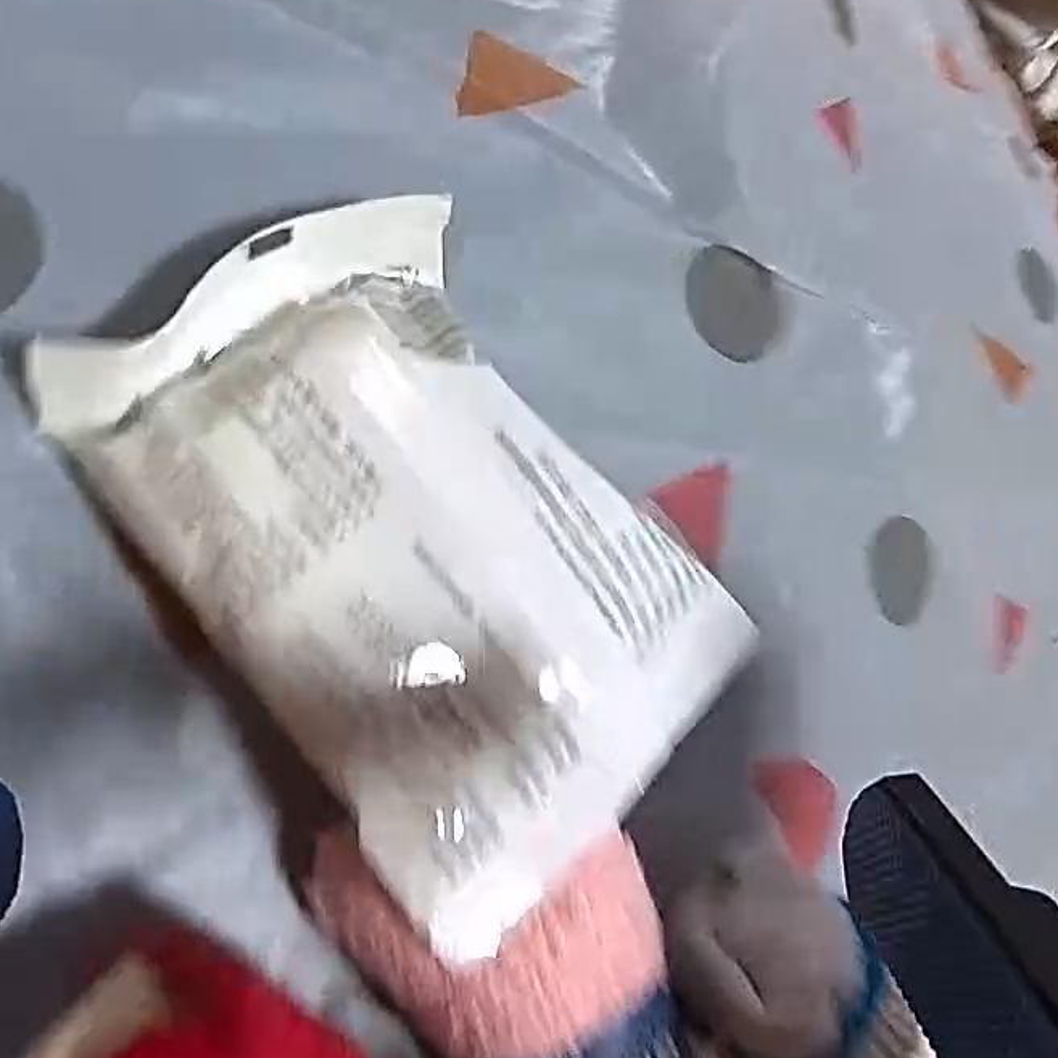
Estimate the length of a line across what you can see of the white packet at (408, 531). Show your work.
Actual span ≈ 12.2 cm
Endpoints: (211, 268), (622, 815)
Apparent span = √((622 − 211)² + (815 − 268)²) = 684 px
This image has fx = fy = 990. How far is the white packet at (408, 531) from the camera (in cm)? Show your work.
Depth = focal length × actual span ÷ apparent span = 990 × 12.2 ÷ 684 = 17.7 cm
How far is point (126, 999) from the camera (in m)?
0.130
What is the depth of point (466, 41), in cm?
22.0
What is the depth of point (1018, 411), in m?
0.325
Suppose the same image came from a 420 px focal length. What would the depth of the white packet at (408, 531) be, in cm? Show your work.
Depth = focal length × actual span ÷ apparent span = 420 × 12.2 ÷ 684 = 7.5 cm
